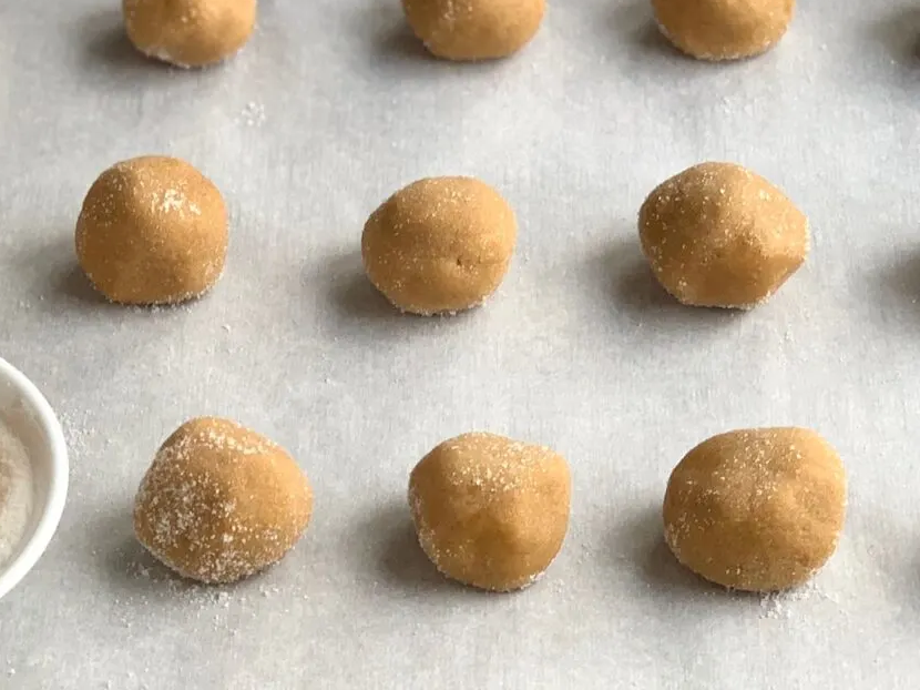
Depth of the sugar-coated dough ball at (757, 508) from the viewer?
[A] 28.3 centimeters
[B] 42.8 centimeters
[B] 42.8 centimeters
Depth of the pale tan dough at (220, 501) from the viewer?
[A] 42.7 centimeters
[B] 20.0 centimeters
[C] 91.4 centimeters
[A] 42.7 centimeters
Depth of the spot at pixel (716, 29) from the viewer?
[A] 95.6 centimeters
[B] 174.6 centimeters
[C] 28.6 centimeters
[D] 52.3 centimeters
[D] 52.3 centimeters
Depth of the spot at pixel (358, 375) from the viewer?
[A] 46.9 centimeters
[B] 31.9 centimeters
[A] 46.9 centimeters
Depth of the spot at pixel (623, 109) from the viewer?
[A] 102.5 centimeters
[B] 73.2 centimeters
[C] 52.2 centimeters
[C] 52.2 centimeters
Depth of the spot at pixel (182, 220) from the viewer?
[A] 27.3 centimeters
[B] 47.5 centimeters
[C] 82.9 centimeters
[B] 47.5 centimeters
